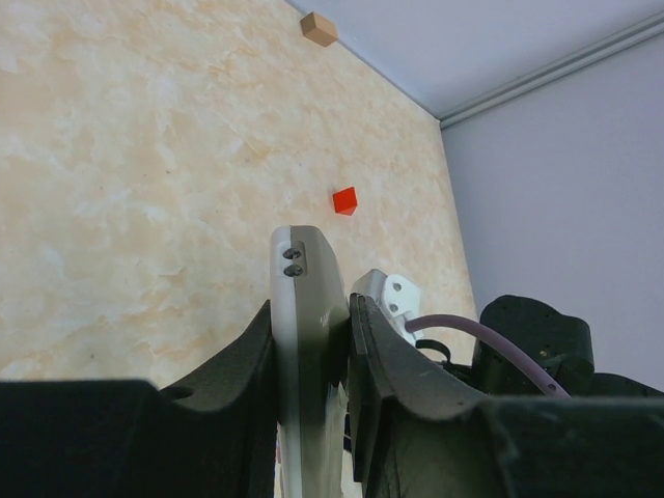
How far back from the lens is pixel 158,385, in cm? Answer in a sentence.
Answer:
Pixel 158,385 lies at roughly 33.0cm from the camera.
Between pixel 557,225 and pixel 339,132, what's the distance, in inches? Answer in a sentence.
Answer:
A straight line from pixel 557,225 to pixel 339,132 would be 18.7in long.
